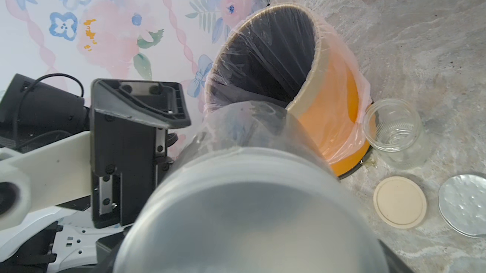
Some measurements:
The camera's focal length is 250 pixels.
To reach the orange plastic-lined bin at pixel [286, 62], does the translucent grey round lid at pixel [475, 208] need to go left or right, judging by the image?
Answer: left
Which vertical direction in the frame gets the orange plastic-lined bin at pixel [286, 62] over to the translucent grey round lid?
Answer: down
